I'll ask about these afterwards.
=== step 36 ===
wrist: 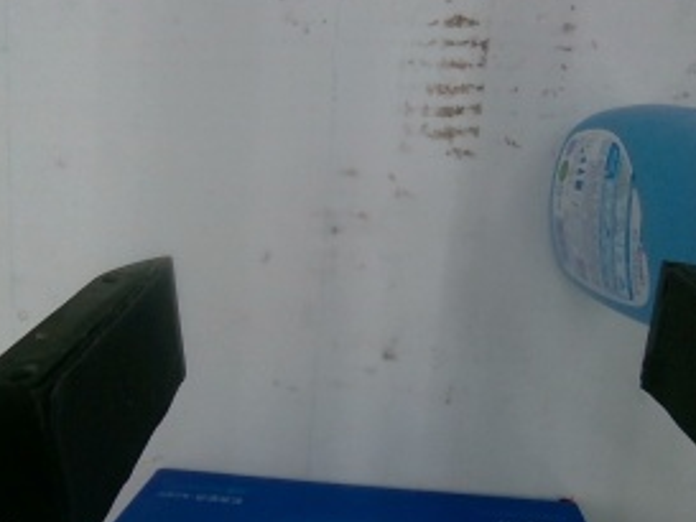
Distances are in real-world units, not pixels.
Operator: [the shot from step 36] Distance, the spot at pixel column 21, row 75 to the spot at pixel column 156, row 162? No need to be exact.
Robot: about 86 mm
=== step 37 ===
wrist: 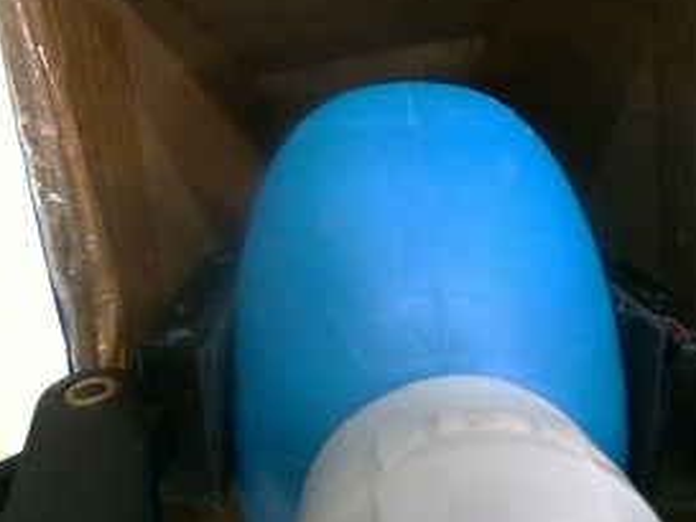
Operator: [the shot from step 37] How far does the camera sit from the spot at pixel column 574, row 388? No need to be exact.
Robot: about 69 mm
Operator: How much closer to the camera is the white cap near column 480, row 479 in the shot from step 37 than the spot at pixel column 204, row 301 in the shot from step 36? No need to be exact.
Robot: 266 mm
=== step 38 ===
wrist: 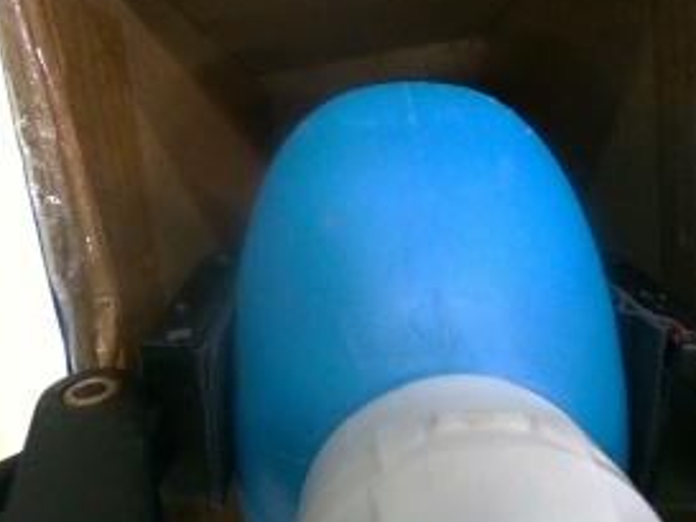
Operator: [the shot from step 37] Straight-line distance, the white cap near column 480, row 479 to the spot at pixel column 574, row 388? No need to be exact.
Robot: about 28 mm
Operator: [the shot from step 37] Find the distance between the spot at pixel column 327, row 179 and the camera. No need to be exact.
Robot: about 77 mm
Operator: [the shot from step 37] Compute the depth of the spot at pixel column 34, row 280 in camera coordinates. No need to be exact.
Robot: about 260 mm
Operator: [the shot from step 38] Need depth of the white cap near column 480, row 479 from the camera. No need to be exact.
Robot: about 47 mm
